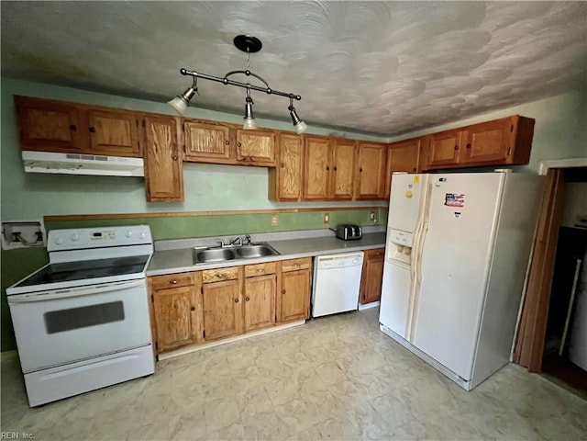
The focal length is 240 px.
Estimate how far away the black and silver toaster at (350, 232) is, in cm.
327.3
